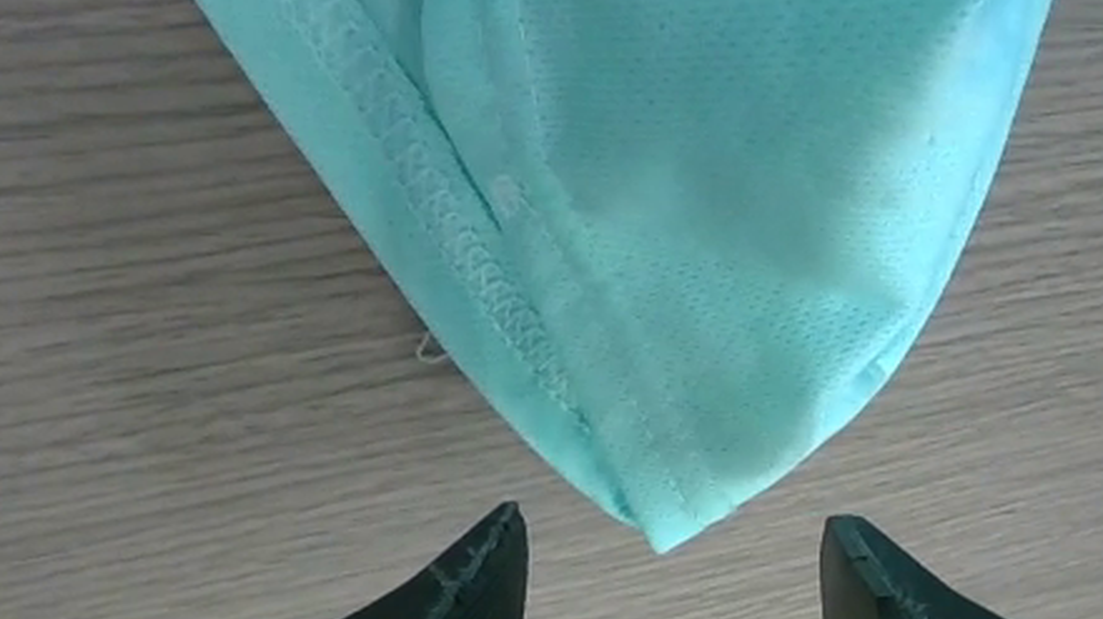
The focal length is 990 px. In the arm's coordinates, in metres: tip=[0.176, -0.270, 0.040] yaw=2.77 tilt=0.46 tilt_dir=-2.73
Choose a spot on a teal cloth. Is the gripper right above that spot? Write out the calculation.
Teal cloth: at (653, 86)
Spot straight below the gripper: (645, 474)
Gap right in the image ≈ 0.003 m
Gap up in the image ≈ 0.061 m
Image right, in the arm's axes = (cos(yaw), sin(yaw)) = (cos(2.77), sin(2.77)) = (-0.932, 0.363)
Image up, in the arm's axes = (-sin(yaw), cos(yaw)) = (-0.363, -0.932)
Move = gap right · image right + gap up · image up = 0.003 · (-0.932, 0.363) + 0.061 · (-0.363, -0.932) = (-0.025, -0.056) m
Goal = tip + move = (0.176, -0.270) + (-0.025, -0.056) = (0.151, -0.326) m
Length of the move = √((-0.025)² + (-0.056)²) = 0.061 m
Lined up (within 0.02 m)? 0.061 ≥ 0.02, so no
